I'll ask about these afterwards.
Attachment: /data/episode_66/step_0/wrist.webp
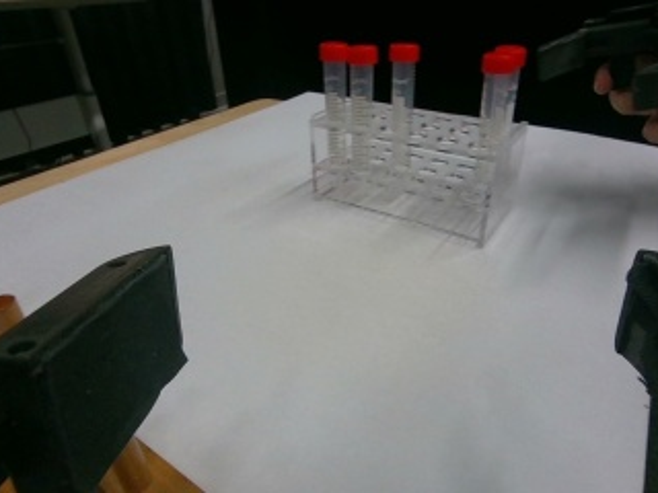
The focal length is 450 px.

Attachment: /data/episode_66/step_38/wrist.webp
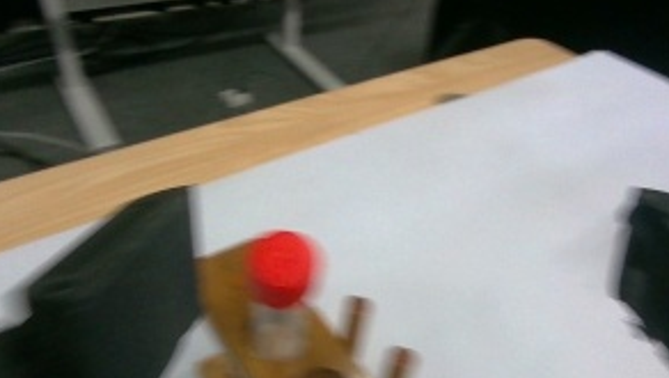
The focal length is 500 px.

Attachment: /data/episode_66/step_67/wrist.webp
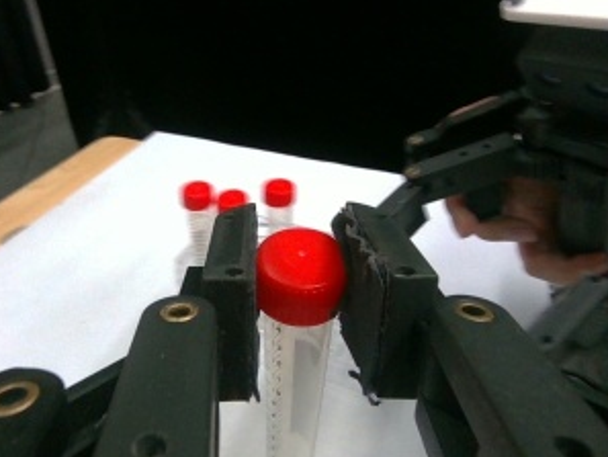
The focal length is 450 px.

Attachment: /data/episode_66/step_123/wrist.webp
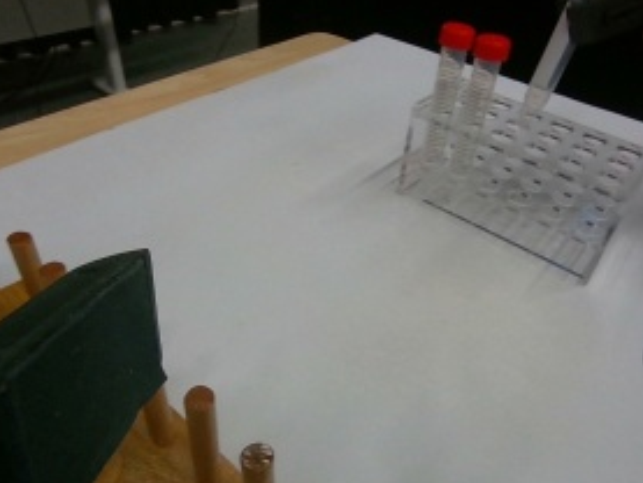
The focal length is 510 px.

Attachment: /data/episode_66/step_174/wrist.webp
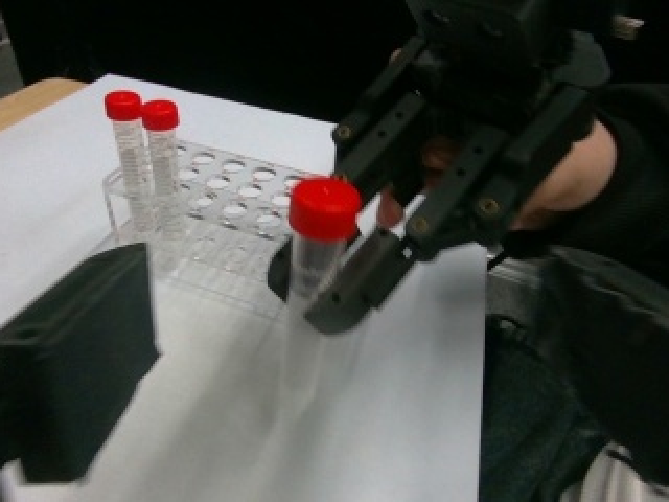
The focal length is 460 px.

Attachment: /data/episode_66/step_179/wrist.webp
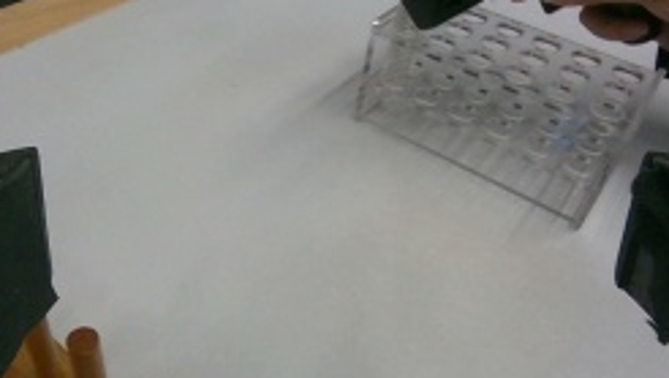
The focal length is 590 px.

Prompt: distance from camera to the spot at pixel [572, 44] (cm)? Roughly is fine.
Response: It's 37 cm away.

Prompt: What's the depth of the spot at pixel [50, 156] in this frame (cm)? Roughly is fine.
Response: The spot at pixel [50, 156] sits about 34 cm away.

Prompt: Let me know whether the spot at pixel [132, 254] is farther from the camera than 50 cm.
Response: Nope

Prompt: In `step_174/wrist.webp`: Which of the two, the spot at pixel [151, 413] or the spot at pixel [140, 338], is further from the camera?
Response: That would be the spot at pixel [151, 413].

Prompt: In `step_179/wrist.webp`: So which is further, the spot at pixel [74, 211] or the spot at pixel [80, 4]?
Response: The spot at pixel [80, 4] is more distant.

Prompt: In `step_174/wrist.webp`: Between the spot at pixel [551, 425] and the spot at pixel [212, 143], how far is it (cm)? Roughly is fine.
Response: Best guess: 40 cm.

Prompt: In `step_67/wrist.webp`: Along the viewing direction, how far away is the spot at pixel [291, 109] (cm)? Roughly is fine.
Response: 112 cm.

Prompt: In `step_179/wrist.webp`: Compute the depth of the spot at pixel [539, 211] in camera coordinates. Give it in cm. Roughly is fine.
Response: Around 36 cm.

